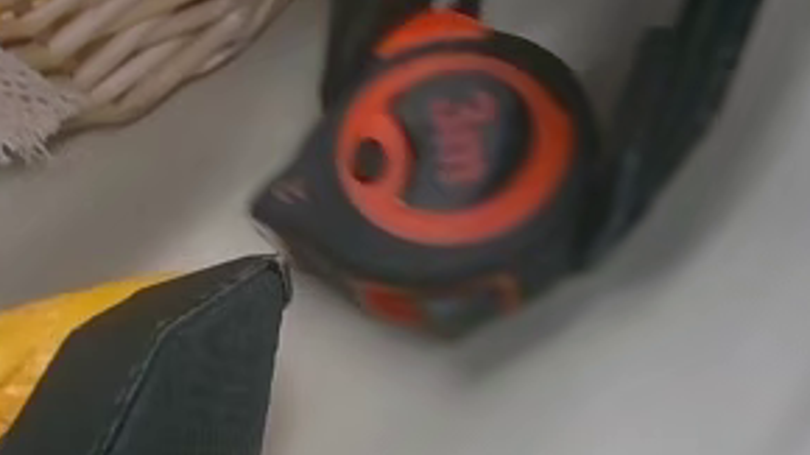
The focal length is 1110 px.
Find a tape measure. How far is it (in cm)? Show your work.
Position in the image: (437, 191)
Opposite edges: (361, 302), (555, 56)
Apparent size = √((555 − 361)² + (302 − 56)²) = 313 px
Physical size ≈ 6.2 cm
Depth = focal length × physical size ÷ apparent size = 1110 × 6.2 ÷ 313 = 22.0 cm
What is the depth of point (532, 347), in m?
0.219
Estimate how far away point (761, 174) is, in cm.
23.2
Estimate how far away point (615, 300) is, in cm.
22.1
